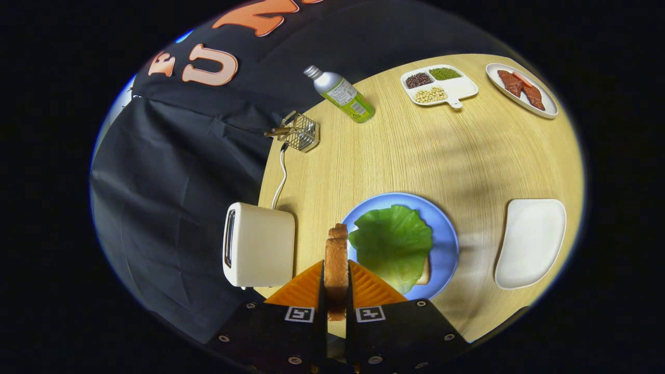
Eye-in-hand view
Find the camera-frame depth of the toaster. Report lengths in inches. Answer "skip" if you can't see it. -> 13.0
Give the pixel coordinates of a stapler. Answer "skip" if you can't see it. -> skip
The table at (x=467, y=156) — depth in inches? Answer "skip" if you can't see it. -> 7.9
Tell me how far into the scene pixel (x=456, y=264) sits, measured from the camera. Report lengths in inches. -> 6.1
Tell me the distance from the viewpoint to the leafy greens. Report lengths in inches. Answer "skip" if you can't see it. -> 9.0
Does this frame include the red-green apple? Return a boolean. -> false
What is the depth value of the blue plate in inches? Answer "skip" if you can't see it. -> 7.1
